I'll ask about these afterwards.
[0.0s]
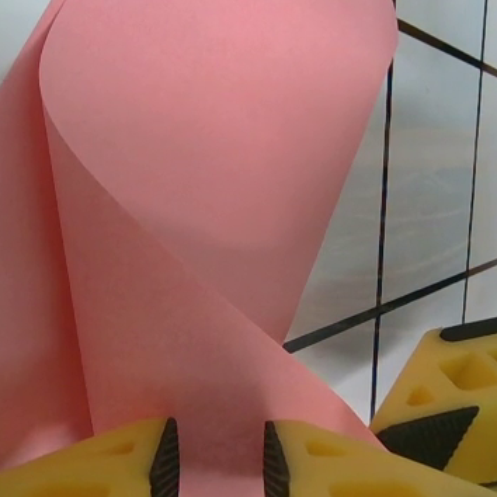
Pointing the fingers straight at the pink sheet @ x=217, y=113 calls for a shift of 0 centimeters to the left and 4 centimeters up.
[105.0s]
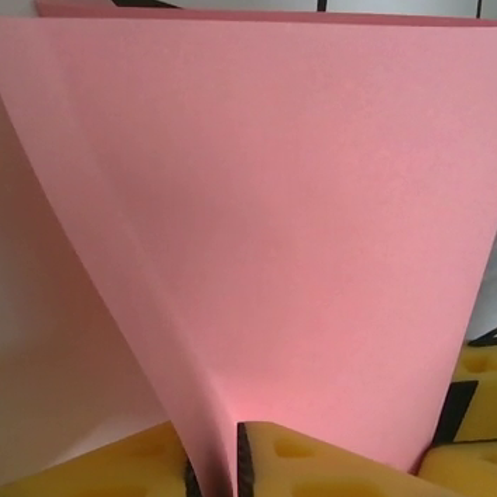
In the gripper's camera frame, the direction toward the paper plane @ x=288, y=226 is up.
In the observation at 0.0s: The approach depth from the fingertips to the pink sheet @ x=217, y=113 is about 6 centimeters.
